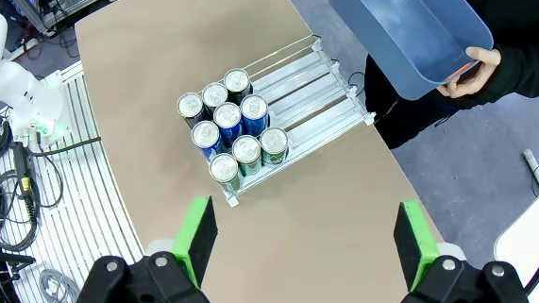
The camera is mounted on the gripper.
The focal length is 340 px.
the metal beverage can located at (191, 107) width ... 5 cm
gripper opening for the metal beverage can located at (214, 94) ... 5 cm
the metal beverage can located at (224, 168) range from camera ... 58 cm
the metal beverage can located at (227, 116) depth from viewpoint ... 62 cm
